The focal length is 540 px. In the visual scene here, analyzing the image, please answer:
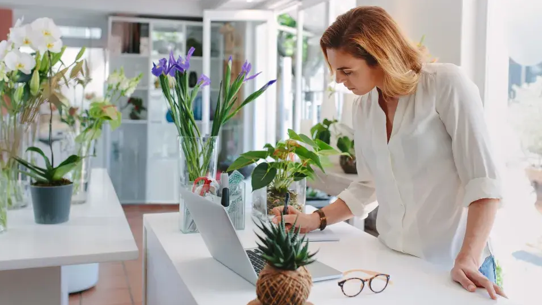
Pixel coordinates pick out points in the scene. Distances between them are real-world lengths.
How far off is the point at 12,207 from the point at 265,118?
14.2ft

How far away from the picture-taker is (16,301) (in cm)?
168

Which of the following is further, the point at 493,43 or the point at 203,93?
the point at 203,93

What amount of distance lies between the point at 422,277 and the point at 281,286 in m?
0.55

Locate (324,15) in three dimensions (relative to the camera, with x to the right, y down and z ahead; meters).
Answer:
(0.50, -1.29, 5.08)

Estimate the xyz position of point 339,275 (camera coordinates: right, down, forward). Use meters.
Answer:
(0.17, 0.30, 1.31)

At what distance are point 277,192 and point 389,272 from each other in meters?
0.58

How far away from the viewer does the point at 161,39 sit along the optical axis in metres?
6.93

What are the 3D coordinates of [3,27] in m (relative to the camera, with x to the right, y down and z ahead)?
(-3.18, -1.49, 6.39)

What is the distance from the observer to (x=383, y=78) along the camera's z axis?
5.06 feet

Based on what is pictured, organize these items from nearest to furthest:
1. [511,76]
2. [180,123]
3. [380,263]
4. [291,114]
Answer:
[380,263]
[180,123]
[511,76]
[291,114]

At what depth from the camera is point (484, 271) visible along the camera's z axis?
157cm

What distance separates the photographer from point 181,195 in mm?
1693

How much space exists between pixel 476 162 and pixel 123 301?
270 cm

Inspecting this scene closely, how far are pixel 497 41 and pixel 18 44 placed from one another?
2.43 meters

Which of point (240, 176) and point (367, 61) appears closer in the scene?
point (367, 61)

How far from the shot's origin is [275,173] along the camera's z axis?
176 centimetres

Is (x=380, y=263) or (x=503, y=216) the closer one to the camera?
(x=380, y=263)

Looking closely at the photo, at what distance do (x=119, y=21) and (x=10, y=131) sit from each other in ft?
17.4

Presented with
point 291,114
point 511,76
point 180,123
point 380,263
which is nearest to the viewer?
point 380,263

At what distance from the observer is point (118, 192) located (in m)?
7.06

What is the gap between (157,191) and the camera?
711 centimetres

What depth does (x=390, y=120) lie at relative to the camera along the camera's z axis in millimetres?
1636
